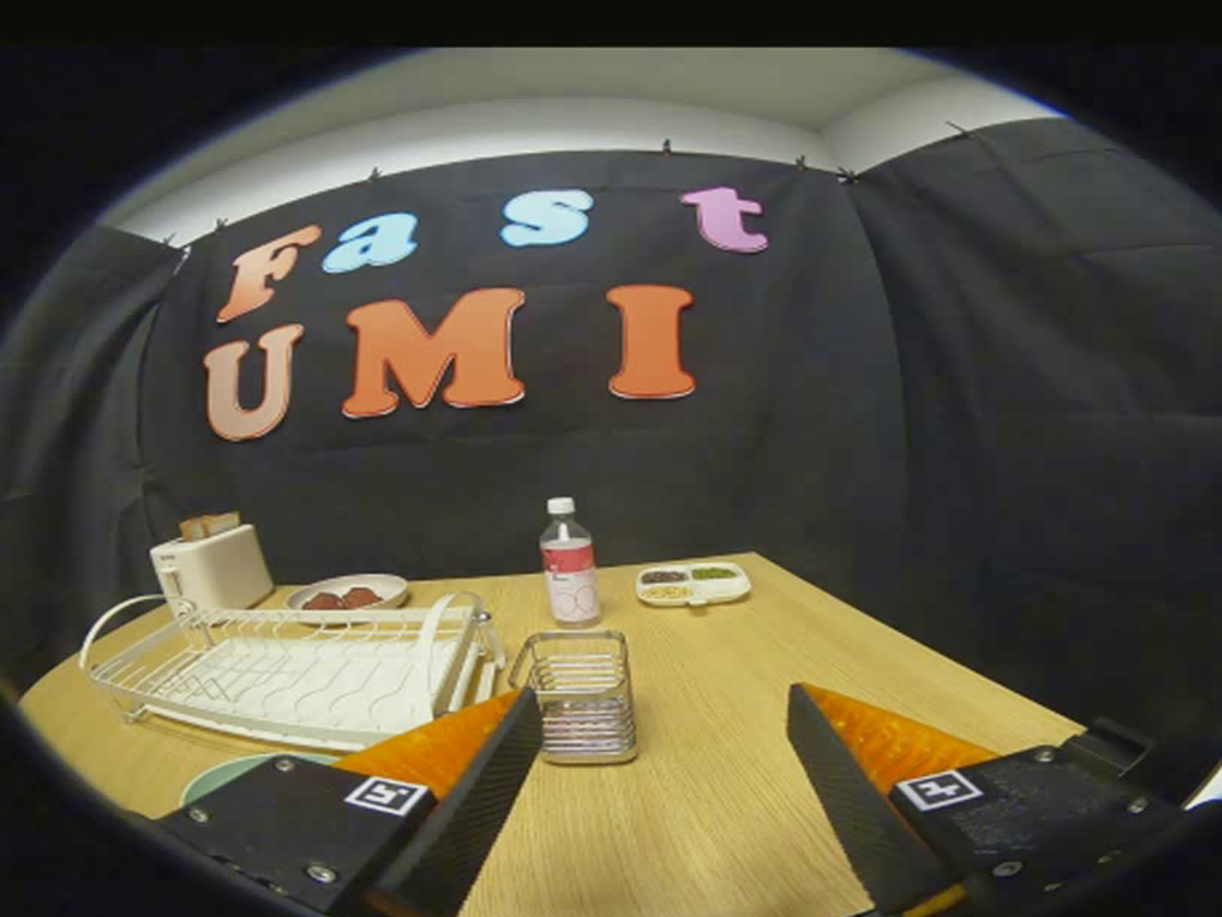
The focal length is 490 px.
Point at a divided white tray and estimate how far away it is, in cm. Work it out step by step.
Position in the image: (695, 580)
Opposite edges: (637, 584), (752, 584)
Apparent span = 752 - 637 = 115 px
Real span ≈ 15.9 cm
Distance = focal length * real span / apparent span = 490 * 15.9 / 115 = 67.7 cm
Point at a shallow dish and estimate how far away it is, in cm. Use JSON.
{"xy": [349, 593], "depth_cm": 65.0}
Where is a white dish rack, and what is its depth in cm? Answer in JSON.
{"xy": [290, 670], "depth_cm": 39.9}
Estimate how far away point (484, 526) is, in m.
0.84
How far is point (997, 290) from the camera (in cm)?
56.4
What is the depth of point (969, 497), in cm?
74.4
